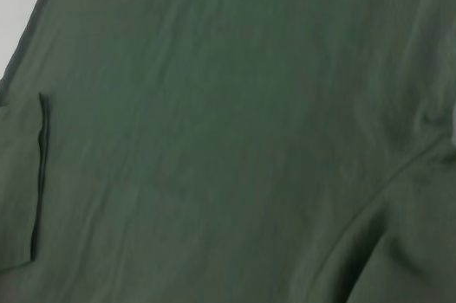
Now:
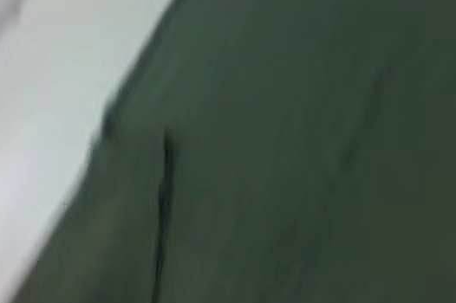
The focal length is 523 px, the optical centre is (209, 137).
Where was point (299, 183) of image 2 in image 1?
[129, 108]
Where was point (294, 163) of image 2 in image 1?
[125, 96]
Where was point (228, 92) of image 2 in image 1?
[81, 59]
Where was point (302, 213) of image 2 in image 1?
[131, 128]
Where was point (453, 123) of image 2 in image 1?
[215, 37]
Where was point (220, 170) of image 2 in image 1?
[79, 117]
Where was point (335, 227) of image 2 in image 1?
[151, 130]
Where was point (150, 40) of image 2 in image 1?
[26, 37]
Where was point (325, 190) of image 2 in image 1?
[144, 107]
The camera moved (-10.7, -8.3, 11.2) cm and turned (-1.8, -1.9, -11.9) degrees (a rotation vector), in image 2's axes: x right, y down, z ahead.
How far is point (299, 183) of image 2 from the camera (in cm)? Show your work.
Match in image 1: (129, 108)
Lens distortion: small
With the camera's turn undone = (129, 108) rotated by (1.8, 1.9, 11.9) degrees = (156, 78)
Disparity in x = 156 − 299 = -143 px
Pixels from centre = 156 − 209 = -53 px
Depth = (focal length × move right − pixels from centre × move ahead) / disparity = (523 × (-10.7) − (-53) × 11.2) / (-143) = (-5596.1 − (-593.6)) / (-143) = -5002.5 / (-143) = 35.0 cm
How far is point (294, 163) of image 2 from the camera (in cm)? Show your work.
Match in image 1: (125, 96)
Lens distortion: small
With the camera's turn undone = (125, 96) rotated by (1.8, 1.9, 11.9) degrees = (154, 65)
Disparity in x = 154 − 294 = -140 px
Pixels from centre = 154 − 209 = -55 px
Depth = (focal length × move right − pixels from centre × move ahead) / disparity = (523 × (-10.7) − (-55) × 11.2) / (-140) = (-5596.1 − (-616)) / (-140) = -4980.1 / (-140) = 35.6 cm
